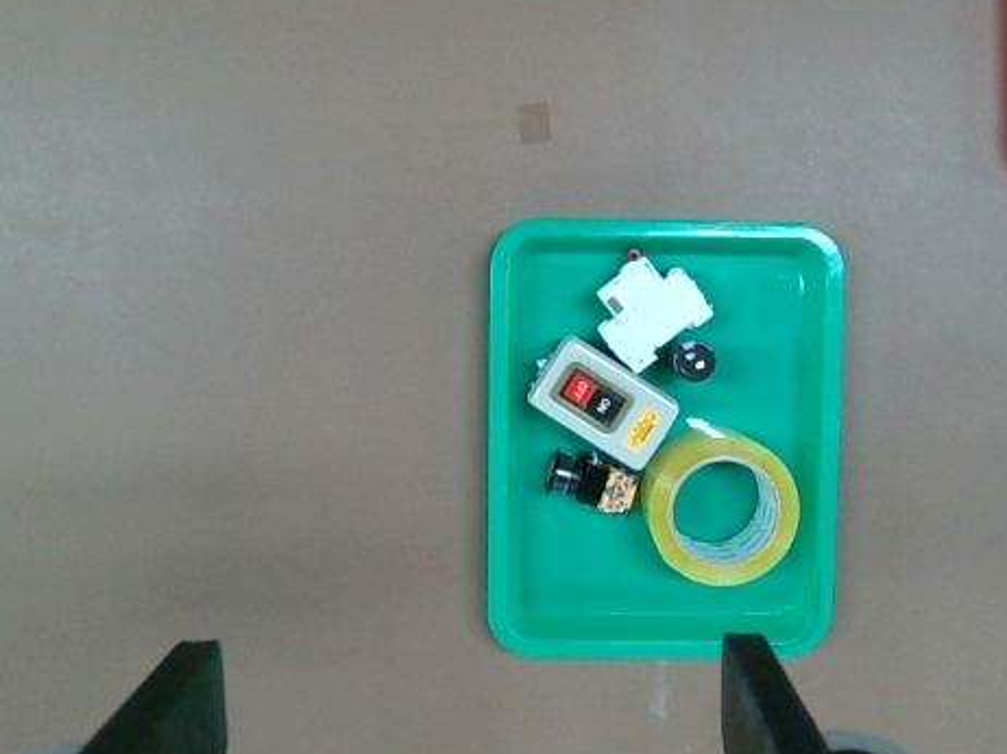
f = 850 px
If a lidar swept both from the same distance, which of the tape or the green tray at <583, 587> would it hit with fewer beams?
The tape

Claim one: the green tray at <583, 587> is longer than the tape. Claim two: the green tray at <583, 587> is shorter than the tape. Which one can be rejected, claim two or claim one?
Claim two

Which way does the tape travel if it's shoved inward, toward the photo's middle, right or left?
Left

